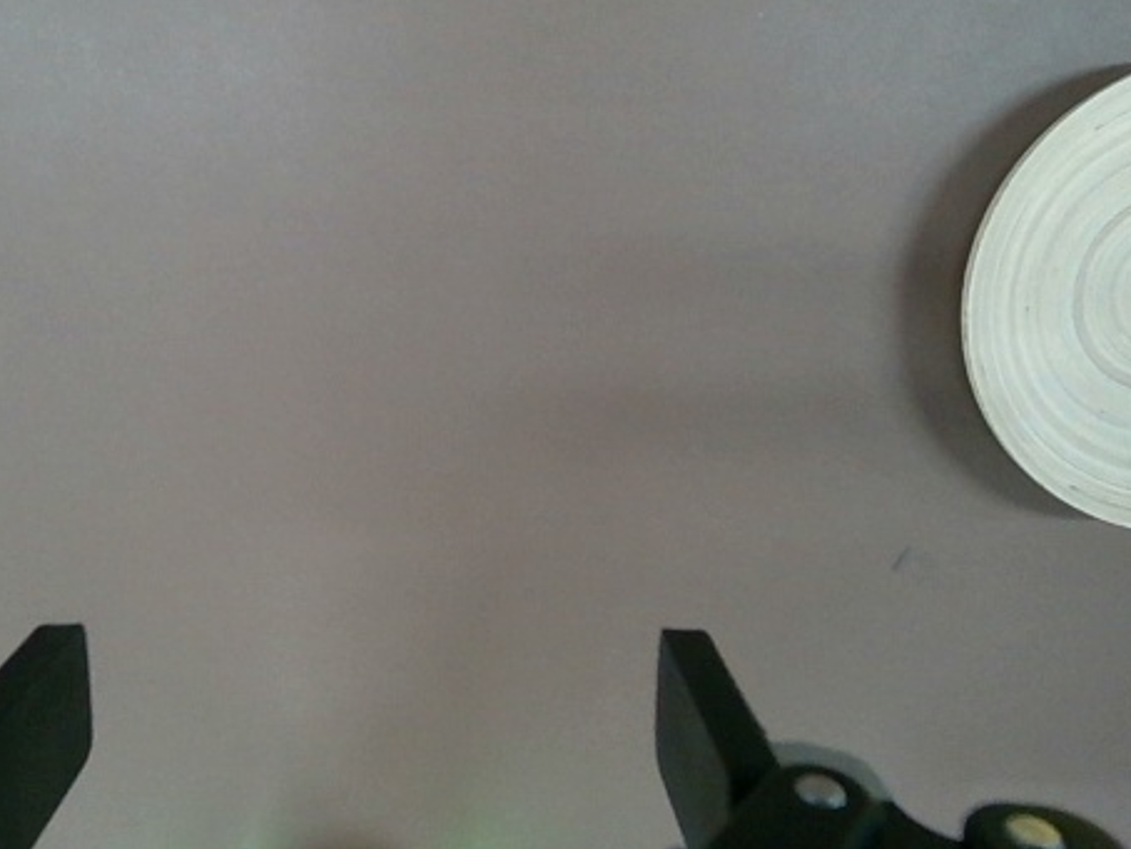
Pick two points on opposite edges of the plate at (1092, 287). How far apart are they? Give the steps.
Actual size ≈ 26.3 cm
Opposite edges: (1092, 98), (1092, 514)
Size in pixels = 514 - 98 = 416 px
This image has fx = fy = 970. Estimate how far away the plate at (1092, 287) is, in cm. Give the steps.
Distance from the camera = focal length · actual size / size in pixels = 970 · 26.3 / 416 = 61.3 cm
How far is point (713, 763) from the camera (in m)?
0.117
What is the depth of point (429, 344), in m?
0.636
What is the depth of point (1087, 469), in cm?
61.6
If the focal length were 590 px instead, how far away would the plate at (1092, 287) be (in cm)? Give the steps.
Distance from the camera = focal length · actual size / size in pixels = 590 · 26.3 / 416 = 37.3 cm
